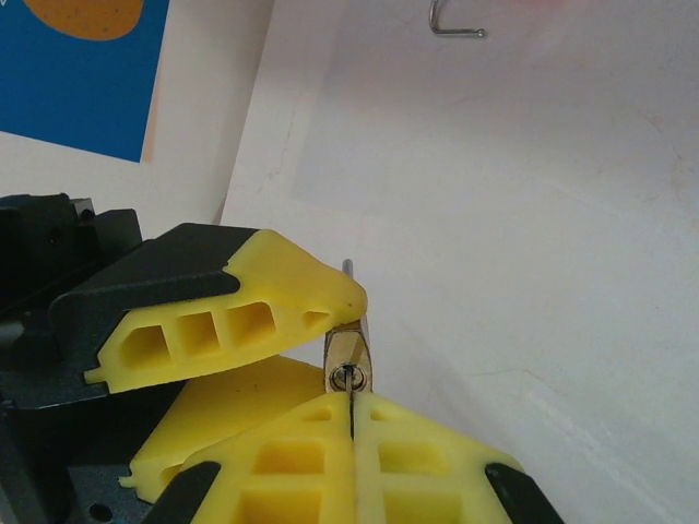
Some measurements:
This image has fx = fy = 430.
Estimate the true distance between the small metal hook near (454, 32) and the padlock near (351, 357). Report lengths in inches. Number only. 8.9
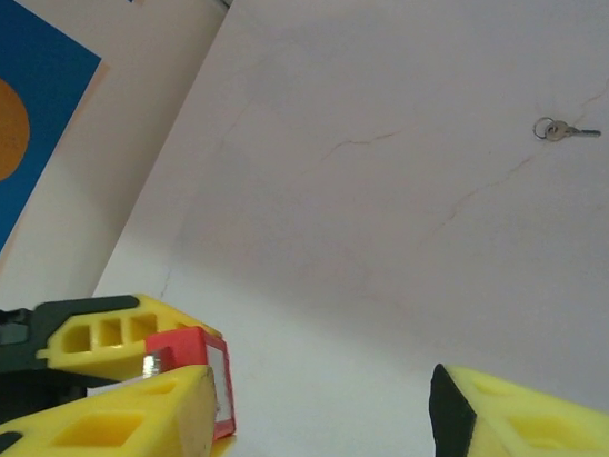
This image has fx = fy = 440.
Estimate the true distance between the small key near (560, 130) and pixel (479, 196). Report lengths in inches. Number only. 2.7
